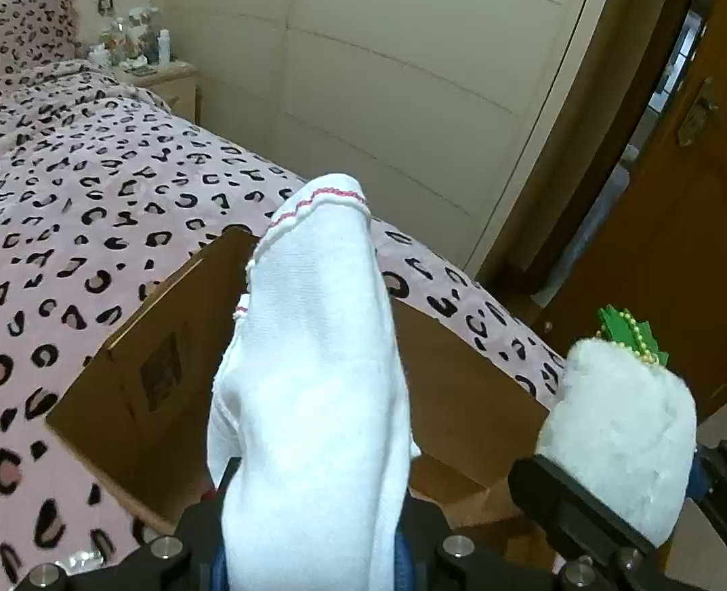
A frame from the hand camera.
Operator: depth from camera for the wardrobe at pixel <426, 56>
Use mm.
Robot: 892mm.
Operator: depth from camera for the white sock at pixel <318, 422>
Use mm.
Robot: 80mm.
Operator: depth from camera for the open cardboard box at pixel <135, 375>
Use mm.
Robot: 178mm.
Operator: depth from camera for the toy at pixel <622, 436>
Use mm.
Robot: 99mm.
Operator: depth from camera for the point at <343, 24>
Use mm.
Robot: 975mm.
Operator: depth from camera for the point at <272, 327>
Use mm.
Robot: 102mm.
